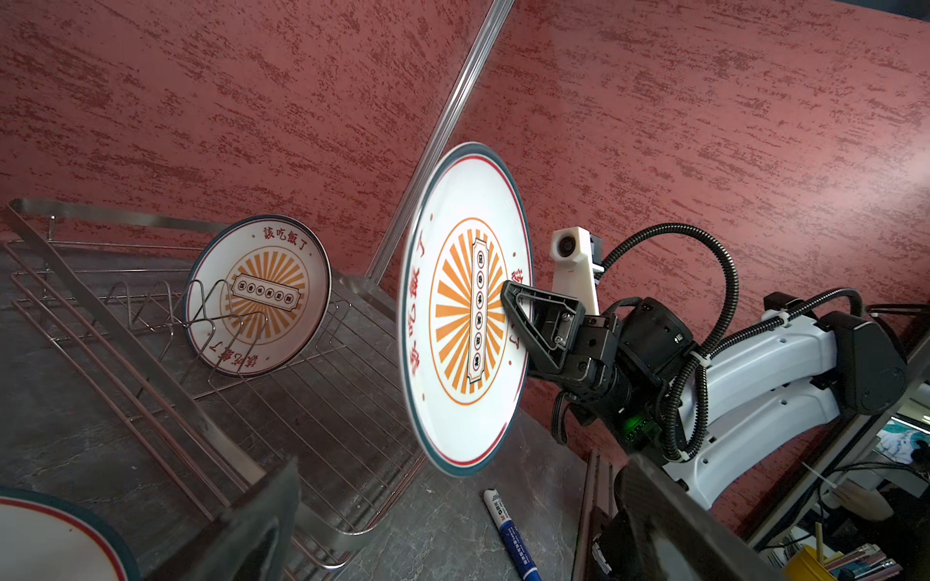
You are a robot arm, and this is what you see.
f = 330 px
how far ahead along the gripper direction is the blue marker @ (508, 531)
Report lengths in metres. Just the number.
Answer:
0.164
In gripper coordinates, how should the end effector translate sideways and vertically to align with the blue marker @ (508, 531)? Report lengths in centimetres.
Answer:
5.9 right, 32.7 down
